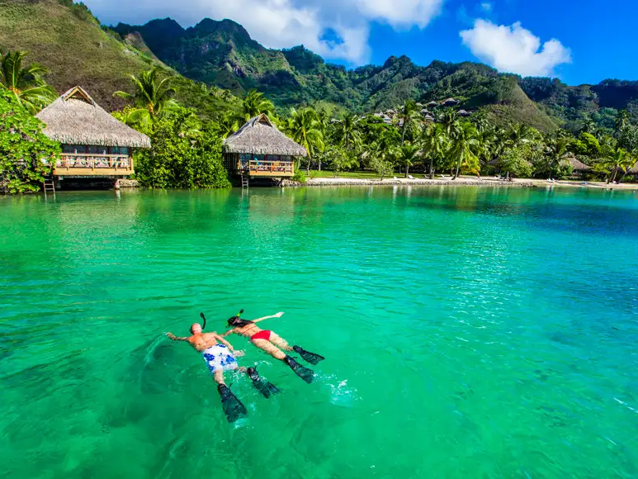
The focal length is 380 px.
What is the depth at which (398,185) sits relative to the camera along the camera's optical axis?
43907 mm

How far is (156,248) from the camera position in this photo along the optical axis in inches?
486

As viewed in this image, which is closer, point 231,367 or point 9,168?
point 231,367

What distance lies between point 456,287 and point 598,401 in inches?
177

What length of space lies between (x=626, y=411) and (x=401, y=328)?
138 inches

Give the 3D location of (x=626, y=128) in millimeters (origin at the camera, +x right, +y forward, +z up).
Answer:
(60705, 72496, 21891)

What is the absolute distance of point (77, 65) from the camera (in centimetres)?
6861

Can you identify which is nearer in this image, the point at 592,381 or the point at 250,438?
the point at 250,438

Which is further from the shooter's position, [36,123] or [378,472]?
[36,123]

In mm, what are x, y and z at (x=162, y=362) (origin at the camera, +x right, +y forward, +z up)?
(-2409, 5898, -1899)

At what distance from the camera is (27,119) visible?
848 inches

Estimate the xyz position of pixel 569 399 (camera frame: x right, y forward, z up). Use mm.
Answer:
(3579, 5270, -2275)

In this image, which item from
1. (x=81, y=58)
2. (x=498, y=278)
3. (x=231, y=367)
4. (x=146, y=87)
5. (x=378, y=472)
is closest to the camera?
(x=378, y=472)

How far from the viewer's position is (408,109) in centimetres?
5758

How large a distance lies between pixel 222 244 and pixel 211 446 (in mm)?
9478

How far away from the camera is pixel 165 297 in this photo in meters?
8.42

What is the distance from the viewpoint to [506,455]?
169 inches

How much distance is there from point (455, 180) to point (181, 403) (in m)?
51.0

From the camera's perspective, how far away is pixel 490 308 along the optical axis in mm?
8286

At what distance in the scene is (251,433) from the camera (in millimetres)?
4521

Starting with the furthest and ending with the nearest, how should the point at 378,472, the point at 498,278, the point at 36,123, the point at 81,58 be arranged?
the point at 81,58
the point at 36,123
the point at 498,278
the point at 378,472

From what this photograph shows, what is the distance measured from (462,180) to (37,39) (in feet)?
268

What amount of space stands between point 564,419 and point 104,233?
14666 millimetres
